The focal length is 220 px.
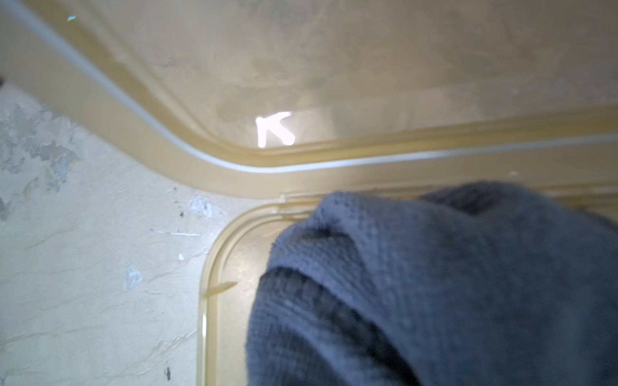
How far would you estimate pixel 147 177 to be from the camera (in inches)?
6.11

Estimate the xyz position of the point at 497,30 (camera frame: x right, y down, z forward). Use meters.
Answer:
(0.104, -0.081, 0.117)

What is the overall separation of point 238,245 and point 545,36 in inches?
7.82

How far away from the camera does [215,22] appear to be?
0.515 feet

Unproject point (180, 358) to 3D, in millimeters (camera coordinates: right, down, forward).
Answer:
(-79, 98, 136)

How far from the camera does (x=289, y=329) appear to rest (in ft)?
0.202

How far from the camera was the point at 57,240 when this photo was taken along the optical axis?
6.60 inches

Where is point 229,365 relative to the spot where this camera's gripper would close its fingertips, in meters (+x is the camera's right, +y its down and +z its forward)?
(-0.046, 0.047, 0.034)

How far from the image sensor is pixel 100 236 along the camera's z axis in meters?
0.159

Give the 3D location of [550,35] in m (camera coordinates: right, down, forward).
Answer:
(0.126, -0.075, 0.112)

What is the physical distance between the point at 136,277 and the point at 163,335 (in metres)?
0.041

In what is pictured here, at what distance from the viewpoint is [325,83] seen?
13.5 cm

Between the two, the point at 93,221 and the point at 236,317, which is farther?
the point at 93,221

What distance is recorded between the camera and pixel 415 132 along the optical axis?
0.121 metres

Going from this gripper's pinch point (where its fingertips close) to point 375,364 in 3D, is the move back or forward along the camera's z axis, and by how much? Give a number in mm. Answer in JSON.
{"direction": "back", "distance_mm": 43}

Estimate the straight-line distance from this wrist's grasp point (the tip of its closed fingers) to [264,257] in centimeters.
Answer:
4.6

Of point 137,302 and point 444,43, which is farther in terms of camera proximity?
point 137,302

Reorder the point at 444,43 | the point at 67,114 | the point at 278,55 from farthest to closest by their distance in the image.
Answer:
the point at 67,114, the point at 278,55, the point at 444,43

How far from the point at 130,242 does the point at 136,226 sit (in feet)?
0.037

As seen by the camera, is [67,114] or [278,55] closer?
[278,55]

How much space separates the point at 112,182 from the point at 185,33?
0.118 m

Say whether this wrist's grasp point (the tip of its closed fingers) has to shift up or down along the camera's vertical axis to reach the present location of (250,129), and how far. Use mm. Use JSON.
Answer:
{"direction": "up", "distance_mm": 88}

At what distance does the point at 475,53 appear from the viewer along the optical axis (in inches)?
4.66

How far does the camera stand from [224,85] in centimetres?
15.0

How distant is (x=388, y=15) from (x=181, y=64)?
14.5cm

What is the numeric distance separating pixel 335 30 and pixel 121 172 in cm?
17.7

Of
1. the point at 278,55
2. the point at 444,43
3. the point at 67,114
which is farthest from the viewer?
the point at 67,114
